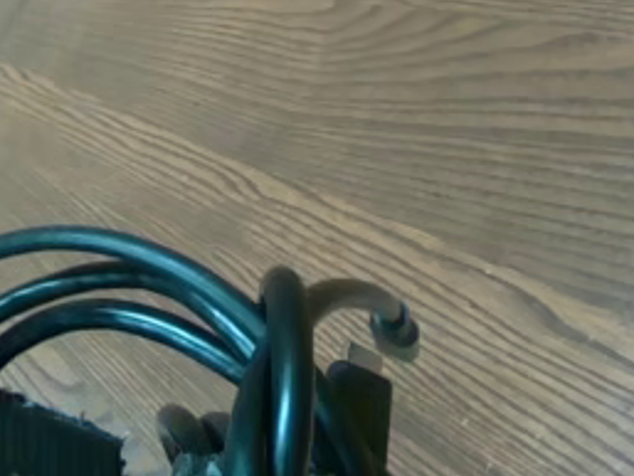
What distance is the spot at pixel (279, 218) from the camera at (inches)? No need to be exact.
17
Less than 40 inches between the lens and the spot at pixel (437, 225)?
Yep.
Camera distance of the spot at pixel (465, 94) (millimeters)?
403
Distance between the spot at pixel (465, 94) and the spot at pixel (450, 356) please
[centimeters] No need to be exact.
14
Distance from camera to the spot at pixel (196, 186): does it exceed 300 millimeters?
Yep.
